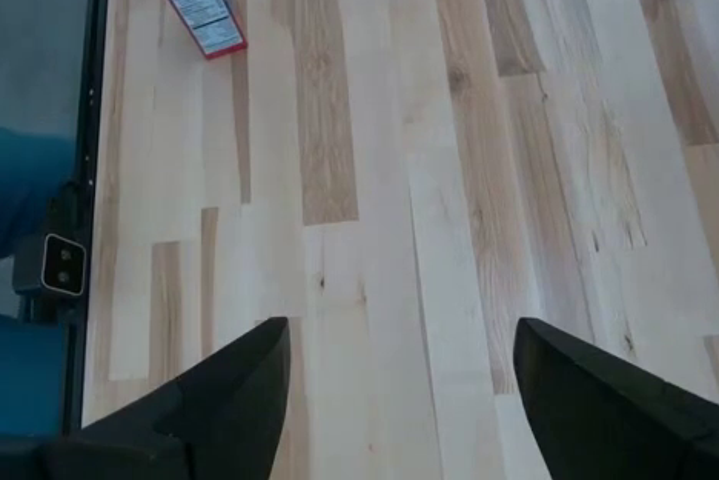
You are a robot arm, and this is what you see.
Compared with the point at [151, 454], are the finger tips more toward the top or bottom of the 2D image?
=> Top.
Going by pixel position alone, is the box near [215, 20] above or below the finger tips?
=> Above.
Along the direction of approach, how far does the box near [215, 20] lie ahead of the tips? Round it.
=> 15 inches.
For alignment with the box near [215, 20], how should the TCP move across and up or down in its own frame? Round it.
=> 5 inches left, 4 inches up.
